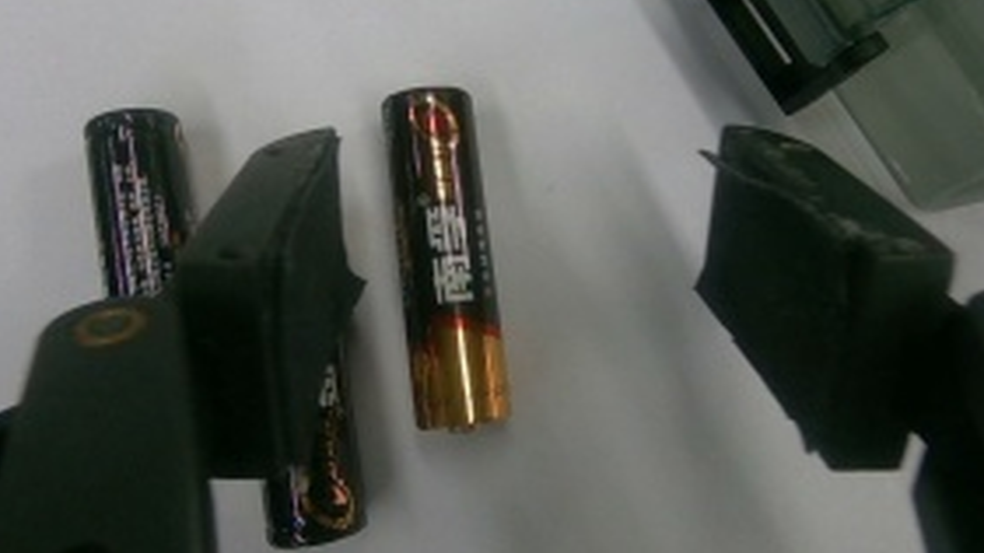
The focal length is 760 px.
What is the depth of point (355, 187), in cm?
12.4
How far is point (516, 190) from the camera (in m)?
0.12
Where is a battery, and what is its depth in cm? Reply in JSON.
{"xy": [449, 299], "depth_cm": 11.0}
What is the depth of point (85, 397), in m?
0.06
